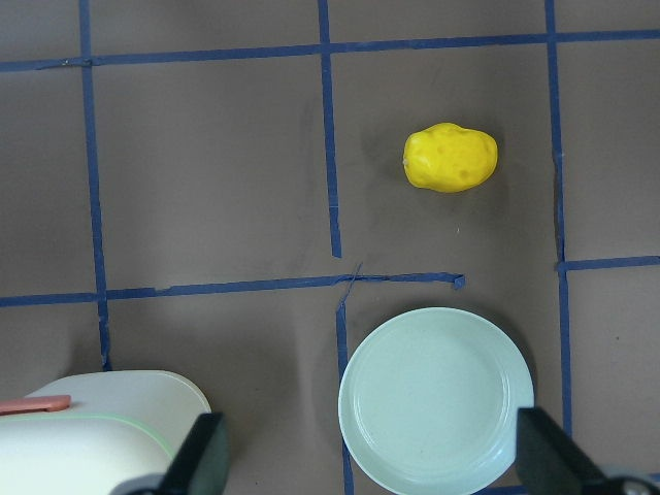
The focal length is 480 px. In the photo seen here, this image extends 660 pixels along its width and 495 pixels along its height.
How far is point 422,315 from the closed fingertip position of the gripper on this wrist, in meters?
0.333

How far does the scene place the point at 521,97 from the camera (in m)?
0.494

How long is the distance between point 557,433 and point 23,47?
1.873ft

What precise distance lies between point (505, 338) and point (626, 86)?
0.294m

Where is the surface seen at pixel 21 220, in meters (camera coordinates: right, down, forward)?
(-0.322, -0.025, 0.485)

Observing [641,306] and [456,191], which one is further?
[641,306]

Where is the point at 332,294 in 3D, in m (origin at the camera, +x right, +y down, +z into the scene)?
(-0.004, 0.052, 0.497)

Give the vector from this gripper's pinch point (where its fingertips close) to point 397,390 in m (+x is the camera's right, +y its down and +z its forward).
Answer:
(0.053, 0.091, 0.334)

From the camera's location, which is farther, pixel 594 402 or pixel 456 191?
pixel 594 402

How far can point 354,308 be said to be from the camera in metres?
0.498

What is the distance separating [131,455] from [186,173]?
0.270m

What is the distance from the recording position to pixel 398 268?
0.498m

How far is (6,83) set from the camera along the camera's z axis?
1.569ft

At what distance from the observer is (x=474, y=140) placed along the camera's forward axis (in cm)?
44.2

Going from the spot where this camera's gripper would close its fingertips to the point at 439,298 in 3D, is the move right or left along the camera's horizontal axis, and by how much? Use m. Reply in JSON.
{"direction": "right", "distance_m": 0.098}

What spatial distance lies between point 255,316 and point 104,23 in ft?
1.096

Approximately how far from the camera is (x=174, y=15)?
18.94 inches

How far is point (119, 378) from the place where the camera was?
0.443m

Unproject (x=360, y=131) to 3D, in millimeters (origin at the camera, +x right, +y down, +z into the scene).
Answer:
(25, -116, 491)

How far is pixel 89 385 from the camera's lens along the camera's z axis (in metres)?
0.423

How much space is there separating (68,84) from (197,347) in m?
0.298

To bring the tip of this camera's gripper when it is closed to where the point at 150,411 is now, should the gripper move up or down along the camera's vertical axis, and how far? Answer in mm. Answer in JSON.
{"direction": "down", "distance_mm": 71}

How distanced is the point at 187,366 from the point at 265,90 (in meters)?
0.296

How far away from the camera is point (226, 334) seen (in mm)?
495
